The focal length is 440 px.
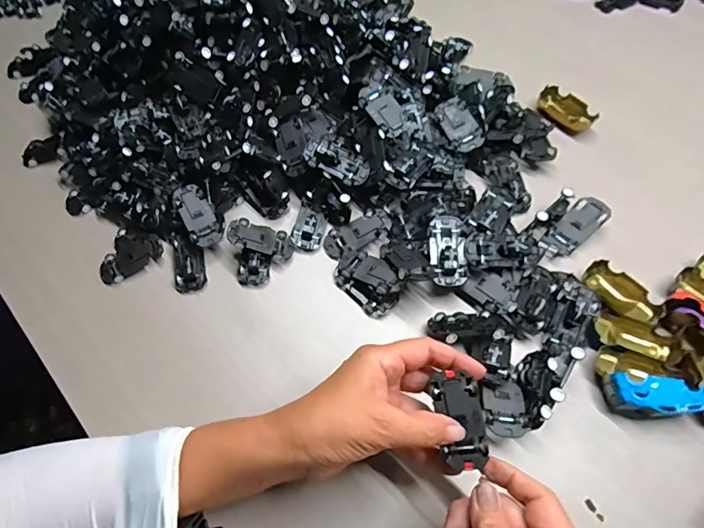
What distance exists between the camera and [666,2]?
0.660 meters

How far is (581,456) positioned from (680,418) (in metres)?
0.091

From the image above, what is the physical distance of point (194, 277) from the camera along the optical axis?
0.406m

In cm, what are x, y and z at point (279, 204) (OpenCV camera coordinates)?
(-7.8, -5.9, 45.7)

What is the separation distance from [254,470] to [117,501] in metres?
0.094

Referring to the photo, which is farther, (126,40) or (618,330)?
(126,40)

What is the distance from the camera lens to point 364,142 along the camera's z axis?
0.472 m

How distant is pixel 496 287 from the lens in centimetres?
41.4

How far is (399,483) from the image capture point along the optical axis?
333mm

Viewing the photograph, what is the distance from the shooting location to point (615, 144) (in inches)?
21.05

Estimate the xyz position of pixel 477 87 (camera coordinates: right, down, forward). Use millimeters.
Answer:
(125, -183, 520)

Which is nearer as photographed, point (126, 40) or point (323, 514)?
point (323, 514)

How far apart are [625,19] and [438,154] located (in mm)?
358

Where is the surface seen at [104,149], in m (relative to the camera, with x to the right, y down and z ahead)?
(-0.268, -0.123, 0.456)

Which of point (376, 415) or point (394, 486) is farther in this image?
point (394, 486)

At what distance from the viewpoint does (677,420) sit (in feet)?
1.259

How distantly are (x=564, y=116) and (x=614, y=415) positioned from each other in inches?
12.57

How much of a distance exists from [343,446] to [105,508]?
162 millimetres

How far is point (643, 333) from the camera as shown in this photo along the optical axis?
1.364ft

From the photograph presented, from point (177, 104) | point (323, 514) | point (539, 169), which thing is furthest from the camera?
point (539, 169)

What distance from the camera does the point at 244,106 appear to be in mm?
455

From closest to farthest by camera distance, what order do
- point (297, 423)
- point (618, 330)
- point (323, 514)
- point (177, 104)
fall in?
point (297, 423)
point (323, 514)
point (618, 330)
point (177, 104)

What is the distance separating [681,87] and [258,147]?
0.483 meters
